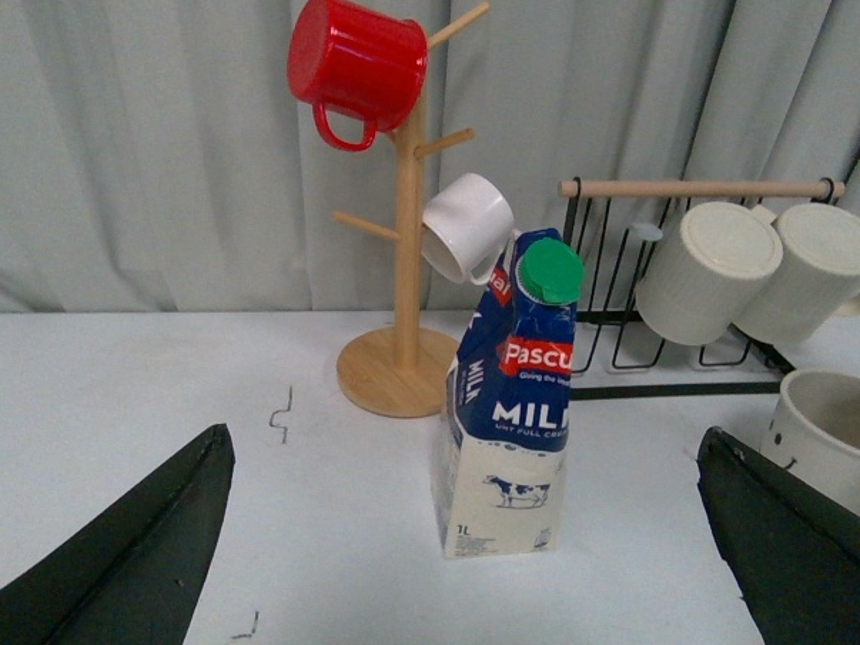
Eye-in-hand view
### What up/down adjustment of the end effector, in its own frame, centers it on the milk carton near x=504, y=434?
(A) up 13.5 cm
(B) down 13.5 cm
B

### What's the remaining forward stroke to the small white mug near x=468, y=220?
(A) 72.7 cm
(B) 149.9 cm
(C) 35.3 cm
C

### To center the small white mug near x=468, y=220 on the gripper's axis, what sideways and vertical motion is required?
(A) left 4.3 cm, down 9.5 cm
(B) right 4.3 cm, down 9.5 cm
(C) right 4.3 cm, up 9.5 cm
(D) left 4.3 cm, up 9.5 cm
B

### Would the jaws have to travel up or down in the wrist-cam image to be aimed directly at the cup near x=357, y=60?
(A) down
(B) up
B

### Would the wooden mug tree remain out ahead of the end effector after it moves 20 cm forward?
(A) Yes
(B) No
A

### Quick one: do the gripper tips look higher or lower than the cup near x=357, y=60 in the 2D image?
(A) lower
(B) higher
A

